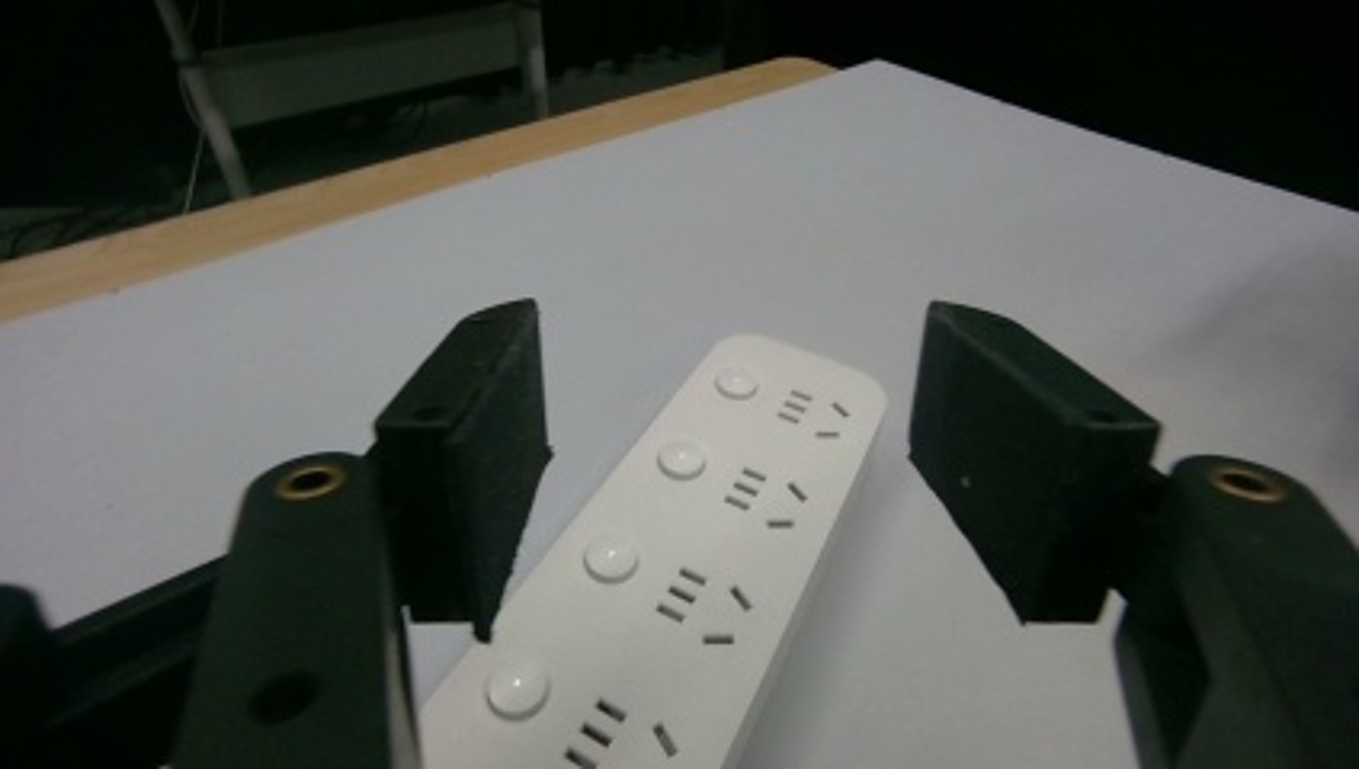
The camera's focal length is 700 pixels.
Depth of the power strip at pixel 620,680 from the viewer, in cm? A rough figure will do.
That's 17 cm.
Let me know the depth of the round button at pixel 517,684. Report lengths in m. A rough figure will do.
The camera is 0.17 m from the round button at pixel 517,684.
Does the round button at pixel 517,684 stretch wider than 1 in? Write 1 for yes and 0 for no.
0
